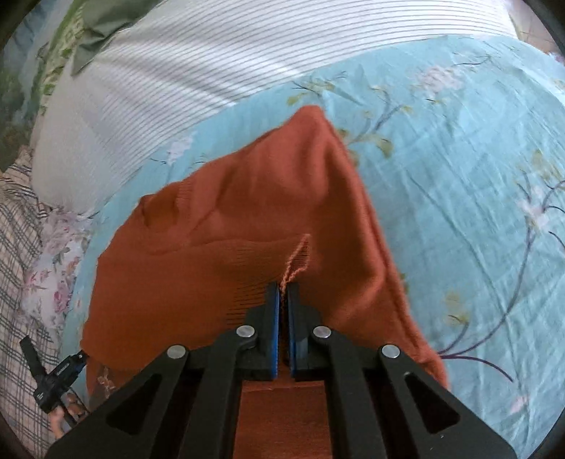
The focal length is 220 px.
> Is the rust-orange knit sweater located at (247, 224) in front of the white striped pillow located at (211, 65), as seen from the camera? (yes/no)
Yes.
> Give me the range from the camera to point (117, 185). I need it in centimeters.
43.0 centimeters.
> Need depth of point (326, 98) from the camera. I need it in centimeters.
21.2 centimeters.
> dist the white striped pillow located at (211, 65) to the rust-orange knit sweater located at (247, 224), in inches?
11.1 inches.
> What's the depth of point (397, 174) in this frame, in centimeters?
13.4 centimeters.
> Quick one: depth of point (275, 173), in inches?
6.4 inches.
